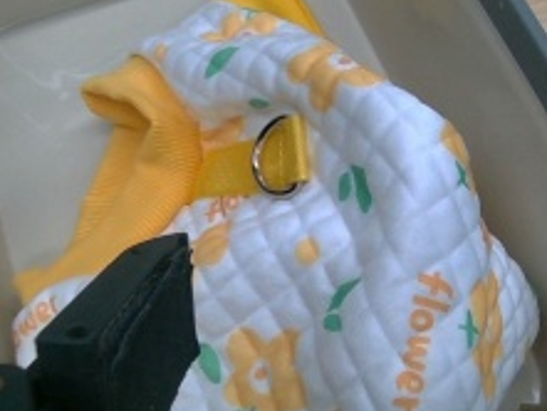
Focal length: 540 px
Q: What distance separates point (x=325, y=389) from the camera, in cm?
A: It's roughly 13.1 cm from the lens.
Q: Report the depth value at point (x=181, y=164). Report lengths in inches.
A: I'd estimate 7.7 in.
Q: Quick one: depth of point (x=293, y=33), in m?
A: Point (x=293, y=33) sits about 0.179 m away.
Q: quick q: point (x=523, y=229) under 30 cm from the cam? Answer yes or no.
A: Yes.
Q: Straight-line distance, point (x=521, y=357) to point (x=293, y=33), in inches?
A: Estimated: 4.9 in.
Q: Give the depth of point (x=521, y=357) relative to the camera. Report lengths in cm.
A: Depth: 15.5 cm.
